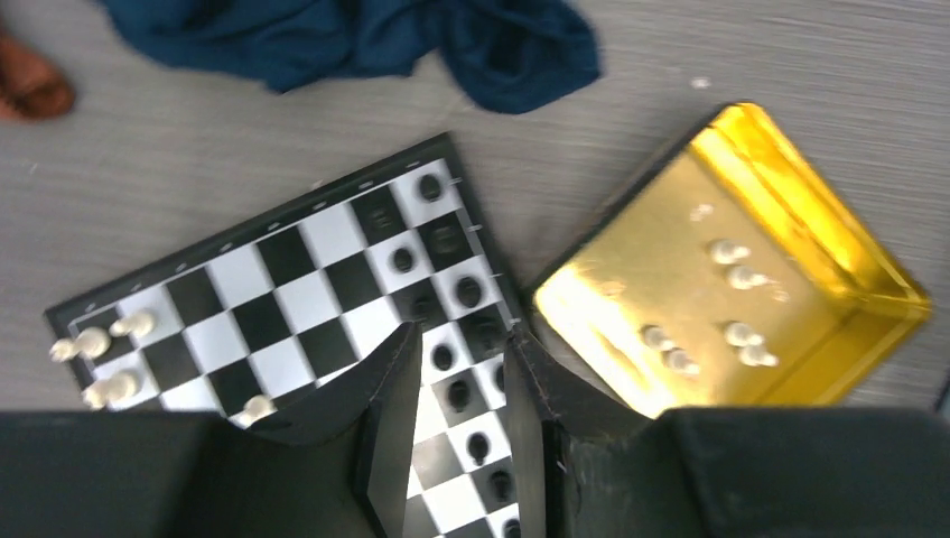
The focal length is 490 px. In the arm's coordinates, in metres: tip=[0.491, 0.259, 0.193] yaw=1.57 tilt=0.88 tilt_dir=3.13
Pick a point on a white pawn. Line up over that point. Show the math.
White pawn: at (137, 324)
Going straight down, the gripper lands at: (459, 304)
Offset right in the picture ~ -0.202 m
Offset up in the picture ~ -0.012 m
Picture right, in the arm's axes = (cos(yaw), sin(yaw)) = (cos(1.57), sin(1.57)) = (0.001, 1.000)
Picture up, in the arm's axes = (-sin(yaw), cos(yaw)) = (-1.000, 0.001)
Move = offset right * picture right + offset up * picture up = -0.202 * (0.001, 1.000) + (-0.012) * (-1.000, 0.001) = (0.012, -0.202) m
Goal = tip + move = (0.491, 0.259) + (0.012, -0.202) = (0.503, 0.057) m
Length of the move = sqrt(0.012**2 + (-0.202)**2) = 0.202 m
Already lined up (within 0.02 m)? 0.202 >= 0.02, so no
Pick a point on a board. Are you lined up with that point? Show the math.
Board: at (278, 299)
Going straight down, the gripper lands at: (459, 304)
Offset right in the picture ~ -0.114 m
Offset up in the picture ~ 0.003 m
Picture right, in the arm's axes = (cos(yaw), sin(yaw)) = (cos(1.57), sin(1.57)) = (0.001, 1.000)
Picture up, in the arm's axes = (-sin(yaw), cos(yaw)) = (-1.000, 0.001)
Move = offset right * picture right + offset up * picture up = -0.114 * (0.001, 1.000) + 0.003 * (-1.000, 0.001) = (-0.003, -0.114) m
Goal = tip + move = (0.491, 0.259) + (-0.003, -0.114) = (0.488, 0.145) m
Length of the move = sqrt((-0.003)**2 + (-0.114)**2) = 0.114 m
Lined up (within 0.02 m)? 0.114 >= 0.02, so no
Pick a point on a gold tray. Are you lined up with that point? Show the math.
Gold tray: at (730, 187)
Going straight down, the gripper lands at: (459, 304)
Offset right in the picture ~ 0.179 m
Offset up in the picture ~ 0.076 m
Picture right, in the arm's axes = (cos(yaw), sin(yaw)) = (cos(1.57), sin(1.57)) = (0.001, 1.000)
Picture up, in the arm's axes = (-sin(yaw), cos(yaw)) = (-1.000, 0.001)
Move = offset right * picture right + offset up * picture up = 0.179 * (0.001, 1.000) + 0.076 * (-1.000, 0.001) = (-0.076, 0.179) m
Goal = tip + move = (0.491, 0.259) + (-0.076, 0.179) = (0.415, 0.438) m
Length of the move = sqrt((-0.076)**2 + 0.179**2) = 0.194 m
Lined up (within 0.02 m)? 0.194 >= 0.02, so no
